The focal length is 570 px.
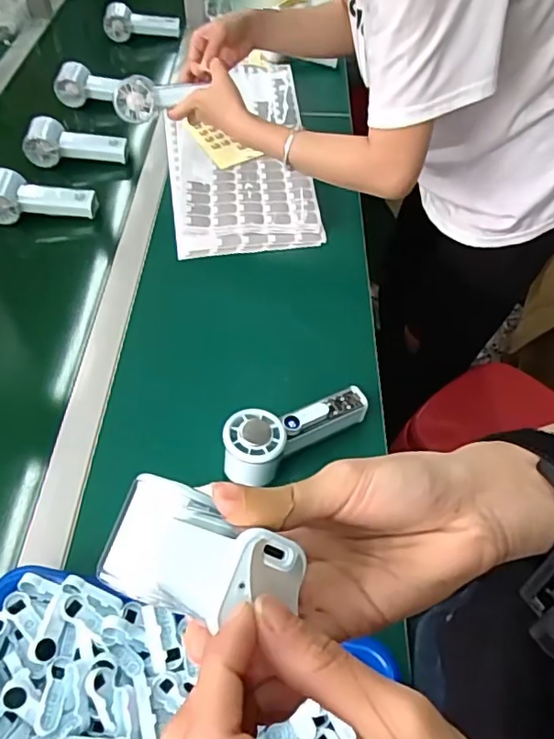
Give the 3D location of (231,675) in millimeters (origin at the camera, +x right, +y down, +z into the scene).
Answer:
(-13, 86, 159)

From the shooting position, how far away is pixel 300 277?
79.8 centimetres

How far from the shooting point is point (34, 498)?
0.548 meters

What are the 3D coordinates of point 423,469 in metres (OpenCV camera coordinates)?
(0.058, 0.040, 0.224)

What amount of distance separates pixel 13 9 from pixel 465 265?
3.585 feet

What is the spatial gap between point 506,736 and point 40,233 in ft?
2.667

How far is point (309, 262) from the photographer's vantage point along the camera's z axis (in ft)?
2.603

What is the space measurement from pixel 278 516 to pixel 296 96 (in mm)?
976

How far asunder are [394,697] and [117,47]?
1380mm

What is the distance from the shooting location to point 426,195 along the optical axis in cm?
95.1

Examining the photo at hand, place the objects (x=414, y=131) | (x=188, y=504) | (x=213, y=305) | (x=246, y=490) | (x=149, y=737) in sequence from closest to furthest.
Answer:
1. (x=246, y=490)
2. (x=188, y=504)
3. (x=149, y=737)
4. (x=414, y=131)
5. (x=213, y=305)

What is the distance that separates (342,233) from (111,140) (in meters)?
0.401

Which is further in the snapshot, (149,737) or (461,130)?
(461,130)

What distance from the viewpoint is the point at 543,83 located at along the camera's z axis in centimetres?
70.9

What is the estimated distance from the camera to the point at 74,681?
0.409 metres

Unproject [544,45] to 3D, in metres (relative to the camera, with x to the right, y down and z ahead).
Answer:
(0.317, -0.384, 0.672)

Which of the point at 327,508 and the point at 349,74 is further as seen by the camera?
the point at 349,74

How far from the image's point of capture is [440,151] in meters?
0.840

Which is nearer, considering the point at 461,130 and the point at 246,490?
the point at 246,490

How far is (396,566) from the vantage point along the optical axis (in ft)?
0.731

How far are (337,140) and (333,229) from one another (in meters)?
0.136

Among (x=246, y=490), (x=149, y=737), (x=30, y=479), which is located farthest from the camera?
(x=30, y=479)

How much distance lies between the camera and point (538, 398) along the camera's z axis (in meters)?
0.980
